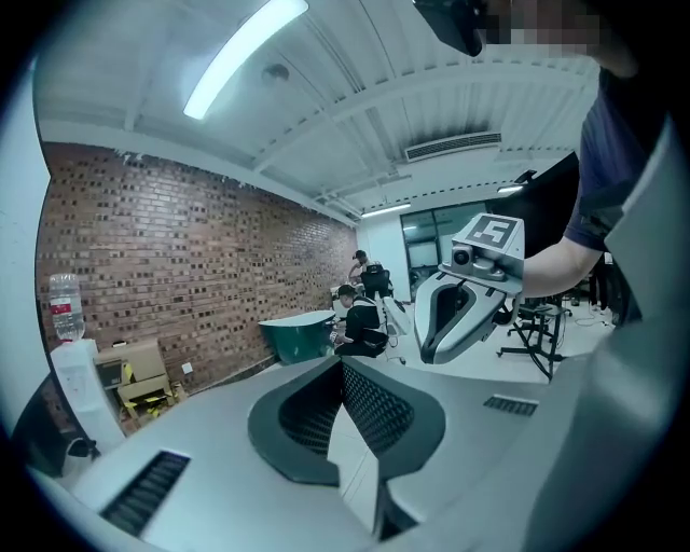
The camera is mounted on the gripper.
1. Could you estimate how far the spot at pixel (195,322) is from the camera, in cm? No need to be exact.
126
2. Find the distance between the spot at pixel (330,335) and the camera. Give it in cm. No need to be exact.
206
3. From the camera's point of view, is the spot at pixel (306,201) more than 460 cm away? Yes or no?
No.
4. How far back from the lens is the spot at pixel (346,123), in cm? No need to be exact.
161
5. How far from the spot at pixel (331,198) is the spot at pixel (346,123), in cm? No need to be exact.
162
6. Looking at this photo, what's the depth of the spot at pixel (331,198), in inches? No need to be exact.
125
